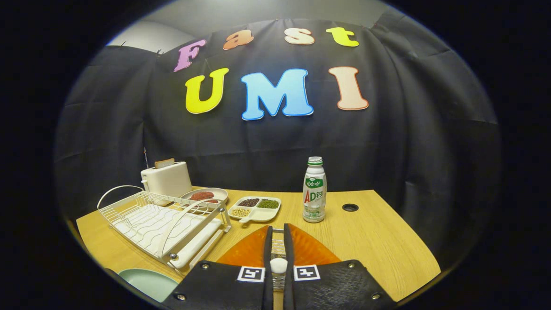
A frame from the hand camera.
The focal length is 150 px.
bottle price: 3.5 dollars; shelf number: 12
1. camera to the light wooden table at (379,244) distance pls
[inches]
Roughly 8.8 inches
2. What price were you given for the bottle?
The bottle's price is 3.5 dollars.
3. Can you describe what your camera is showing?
Your gripper is in front of a light wooden table holding a white wire rack, a bottle, a toaster and dishes of food, with a black curtain behind it bearing colourful letters that spell "Fast UMI".
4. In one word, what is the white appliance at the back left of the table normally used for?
Toasting
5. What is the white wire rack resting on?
The wooden table
6. is the white toaster at (166,178) more distant from the lens than the drink bottle at (313,190)
Reply YES or NO.
YES
